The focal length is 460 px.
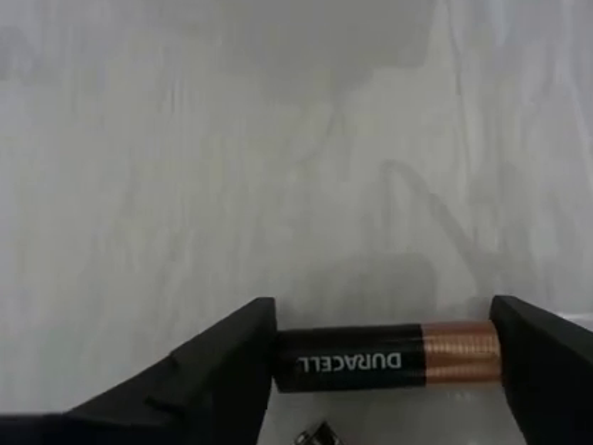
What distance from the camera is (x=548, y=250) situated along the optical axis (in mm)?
100

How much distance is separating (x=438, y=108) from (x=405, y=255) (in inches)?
1.45

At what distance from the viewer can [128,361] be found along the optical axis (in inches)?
4.41

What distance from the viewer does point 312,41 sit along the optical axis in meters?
0.12

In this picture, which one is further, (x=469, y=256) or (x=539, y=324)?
(x=469, y=256)

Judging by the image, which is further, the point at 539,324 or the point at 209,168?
the point at 209,168

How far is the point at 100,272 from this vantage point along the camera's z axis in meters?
0.12

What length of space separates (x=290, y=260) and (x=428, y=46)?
0.06 m

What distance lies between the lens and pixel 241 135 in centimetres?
11.7

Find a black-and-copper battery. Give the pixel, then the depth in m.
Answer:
[387,361], 0.093 m

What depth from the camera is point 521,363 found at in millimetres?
86

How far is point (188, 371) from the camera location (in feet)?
0.23

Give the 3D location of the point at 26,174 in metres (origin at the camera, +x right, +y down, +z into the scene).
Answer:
(-0.069, -0.012, 0.125)

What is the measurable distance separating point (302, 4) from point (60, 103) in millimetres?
68

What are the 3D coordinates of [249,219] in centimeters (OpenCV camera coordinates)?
(-1.1, -0.1, 11.3)

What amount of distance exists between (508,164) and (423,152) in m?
0.02

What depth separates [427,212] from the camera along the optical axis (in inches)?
4.19

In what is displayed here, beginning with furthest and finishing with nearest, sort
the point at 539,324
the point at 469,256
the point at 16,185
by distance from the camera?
the point at 16,185
the point at 469,256
the point at 539,324
